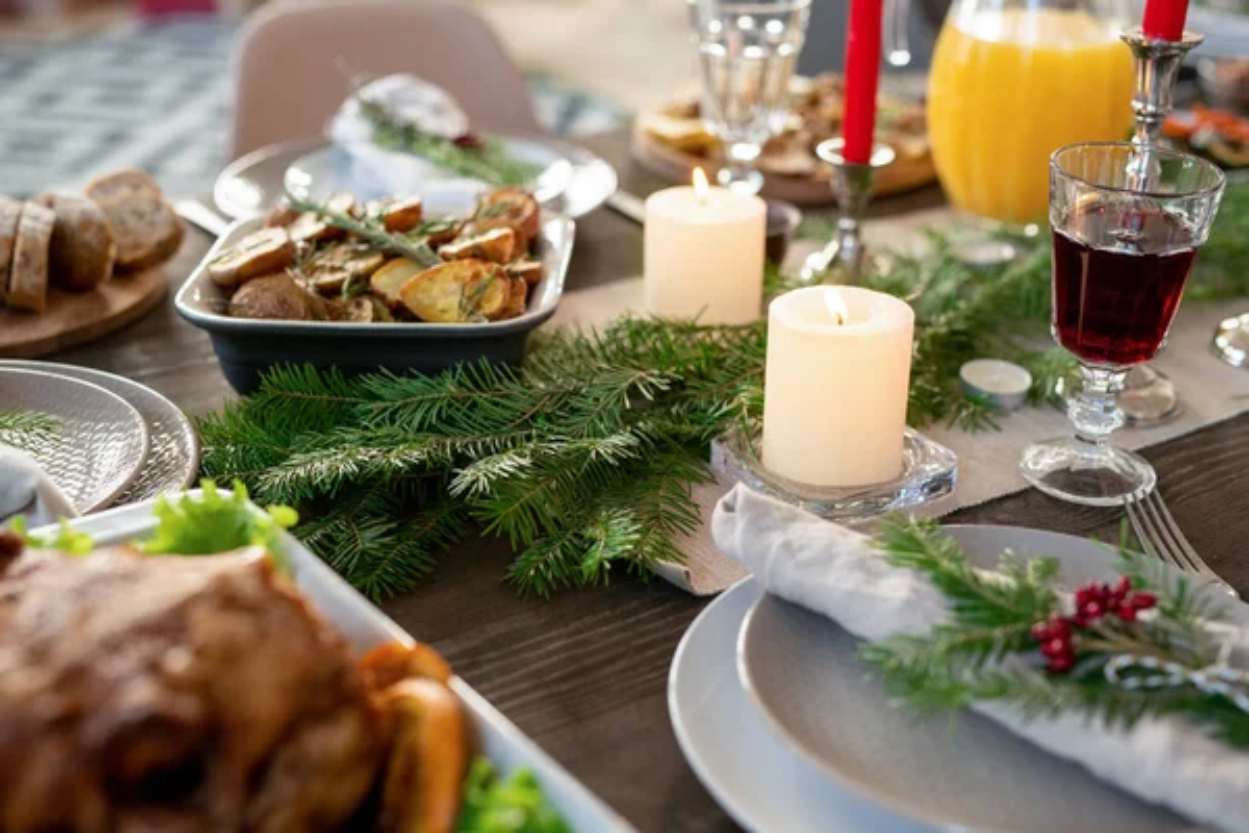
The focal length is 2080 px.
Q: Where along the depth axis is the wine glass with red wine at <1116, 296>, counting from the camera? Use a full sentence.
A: In camera coordinates, the wine glass with red wine at <1116, 296> has a depth of 99.5 centimeters.
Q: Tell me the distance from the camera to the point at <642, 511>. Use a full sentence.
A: In camera coordinates, the point at <642, 511> has a depth of 97.7 centimeters.
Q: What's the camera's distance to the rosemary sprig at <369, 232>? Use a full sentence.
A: The rosemary sprig at <369, 232> lies at roughly 113.3 centimeters from the camera.
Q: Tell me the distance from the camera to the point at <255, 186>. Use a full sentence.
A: In this image, the depth of the point at <255, 186> is roughly 136.7 centimeters.
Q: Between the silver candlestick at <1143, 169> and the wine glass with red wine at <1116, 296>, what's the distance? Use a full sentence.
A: Measured in 3D, the distance from the silver candlestick at <1143, 169> to the wine glass with red wine at <1116, 296> is 7.1 centimeters.
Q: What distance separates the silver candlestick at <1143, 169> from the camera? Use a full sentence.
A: From the viewpoint of this photo, the silver candlestick at <1143, 169> is 102.0 centimeters away.
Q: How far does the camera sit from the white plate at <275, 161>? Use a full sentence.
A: The white plate at <275, 161> appears at a camera distance of 140.0 centimeters.
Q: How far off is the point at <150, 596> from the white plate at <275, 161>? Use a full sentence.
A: The straight-line distance between the white plate at <275, 161> and the point at <150, 596> is 71.5 centimeters.
